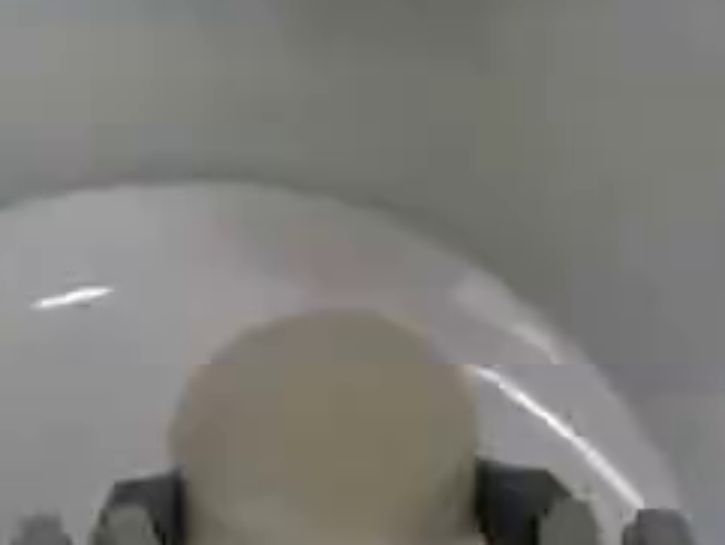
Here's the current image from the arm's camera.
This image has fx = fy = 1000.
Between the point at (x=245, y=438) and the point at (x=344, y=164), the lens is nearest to the point at (x=245, y=438).
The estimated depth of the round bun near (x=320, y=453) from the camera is 0.176 meters.
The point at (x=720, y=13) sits 0.338 meters from the camera.
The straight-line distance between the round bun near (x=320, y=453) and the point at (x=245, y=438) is 0.014 meters.
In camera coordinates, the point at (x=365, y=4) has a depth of 0.306 meters.
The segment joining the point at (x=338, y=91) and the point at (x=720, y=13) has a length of 0.135 meters.
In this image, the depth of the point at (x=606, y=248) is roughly 0.321 meters.
